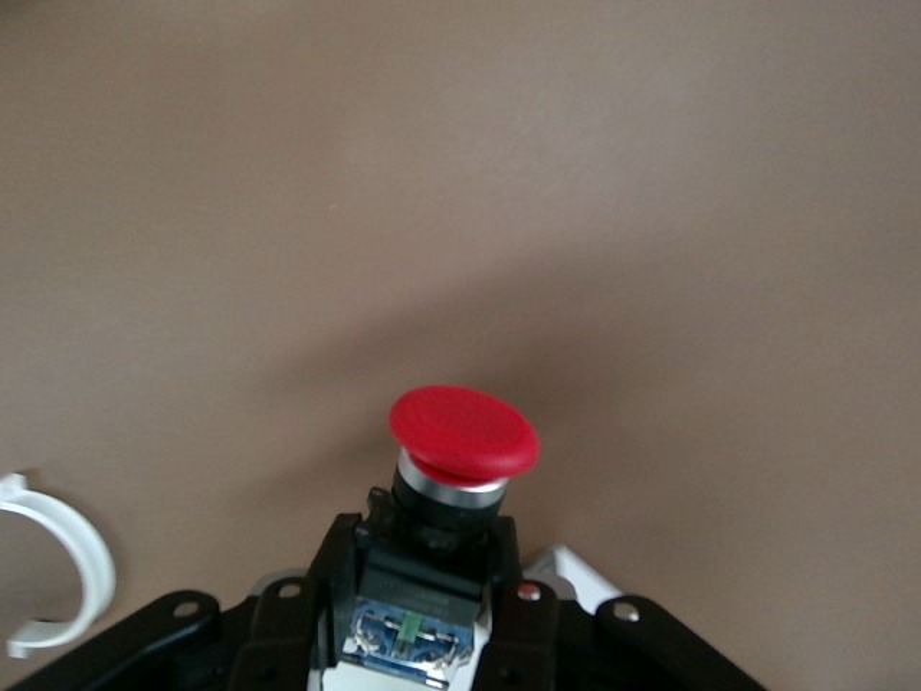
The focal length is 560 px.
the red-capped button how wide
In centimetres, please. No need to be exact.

Just about 4 centimetres.

